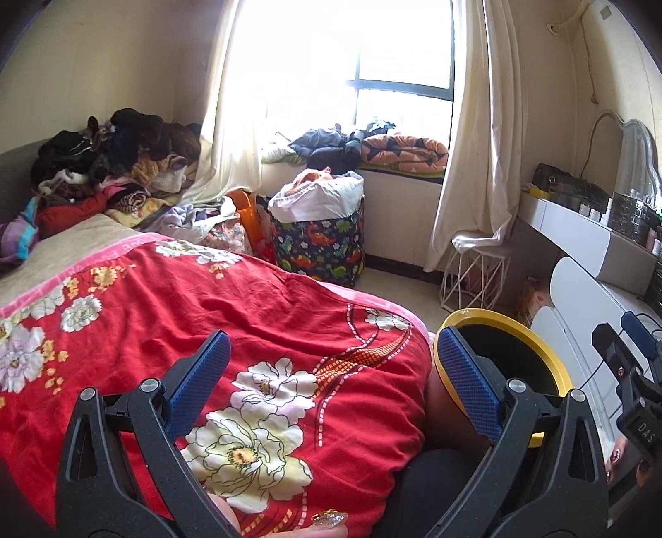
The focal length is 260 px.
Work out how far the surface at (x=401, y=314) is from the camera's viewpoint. Approx. 0.442 m
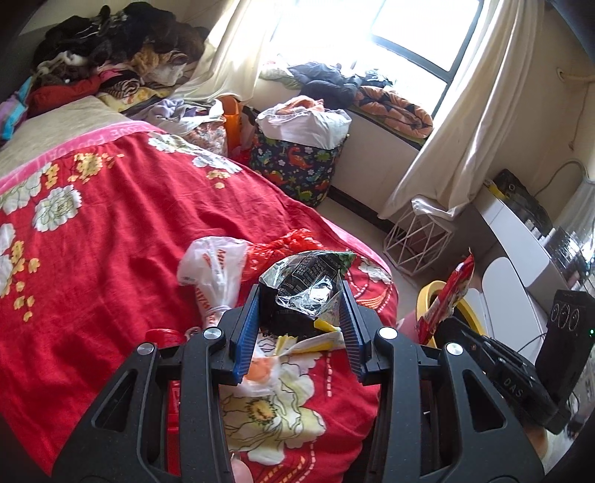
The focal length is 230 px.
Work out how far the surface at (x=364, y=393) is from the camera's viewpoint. Approx. 0.212 m
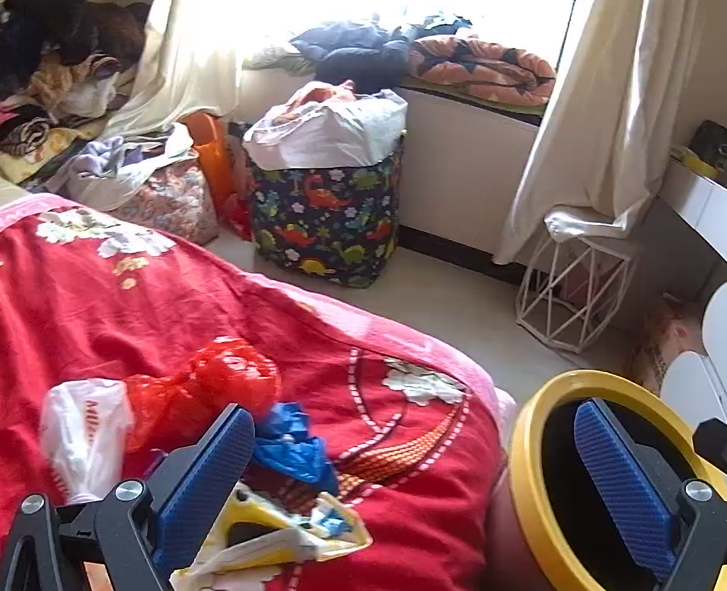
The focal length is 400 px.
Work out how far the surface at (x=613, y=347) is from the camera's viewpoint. Approx. 1.245 m
